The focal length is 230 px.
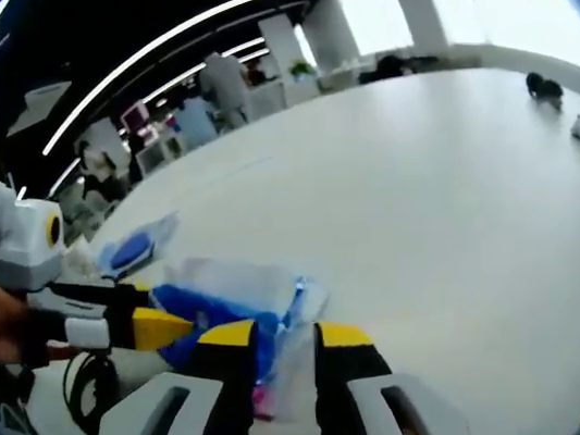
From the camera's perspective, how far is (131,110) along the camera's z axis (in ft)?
8.295

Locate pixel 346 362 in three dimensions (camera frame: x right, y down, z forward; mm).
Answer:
(20, 51, 68)

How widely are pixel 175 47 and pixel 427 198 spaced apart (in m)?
5.485

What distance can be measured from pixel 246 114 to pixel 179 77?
331.7 cm

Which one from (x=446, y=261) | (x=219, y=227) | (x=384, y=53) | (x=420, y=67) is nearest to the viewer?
(x=446, y=261)

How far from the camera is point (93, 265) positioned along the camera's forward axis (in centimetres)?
34.0

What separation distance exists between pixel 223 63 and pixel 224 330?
8.951ft

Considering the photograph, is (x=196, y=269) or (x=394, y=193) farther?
(x=394, y=193)

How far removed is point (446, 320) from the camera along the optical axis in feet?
0.359

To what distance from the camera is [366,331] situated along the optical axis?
5.08 inches

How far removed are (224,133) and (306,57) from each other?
359.3 centimetres

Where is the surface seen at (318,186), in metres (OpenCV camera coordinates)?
(0.037, -0.040, 0.296)

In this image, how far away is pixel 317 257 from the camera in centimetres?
19.9

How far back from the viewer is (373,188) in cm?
24.8

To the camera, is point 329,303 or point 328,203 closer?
point 329,303

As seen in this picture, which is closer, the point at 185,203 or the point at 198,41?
the point at 185,203

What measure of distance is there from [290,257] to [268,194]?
0.143m

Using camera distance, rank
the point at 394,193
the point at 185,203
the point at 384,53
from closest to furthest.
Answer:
the point at 394,193 → the point at 185,203 → the point at 384,53

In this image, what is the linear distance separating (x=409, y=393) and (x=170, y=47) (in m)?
5.562

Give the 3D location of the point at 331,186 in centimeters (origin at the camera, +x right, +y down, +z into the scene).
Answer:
(5.2, -3.9, 28.4)

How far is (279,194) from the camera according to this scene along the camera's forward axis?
319 millimetres

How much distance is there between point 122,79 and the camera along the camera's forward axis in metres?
3.372

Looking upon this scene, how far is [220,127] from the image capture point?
263.0 centimetres
